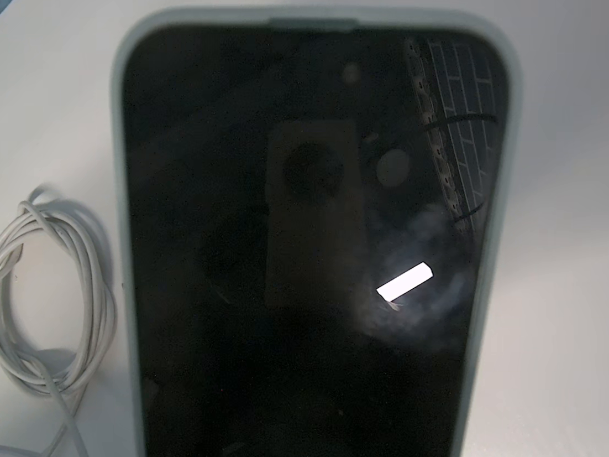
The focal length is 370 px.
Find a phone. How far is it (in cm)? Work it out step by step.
Position in the image: (267, 321)
Edges: (126, 300), (484, 300)
Span in the image = 484 − 126 = 358 px
Actual span ≈ 7.0 cm
Distance = focal length × actual span ÷ span in the image = 370 × 7.0 ÷ 358 = 7.2 cm
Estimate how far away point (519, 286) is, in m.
0.17
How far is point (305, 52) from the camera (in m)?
0.06
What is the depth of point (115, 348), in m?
0.26
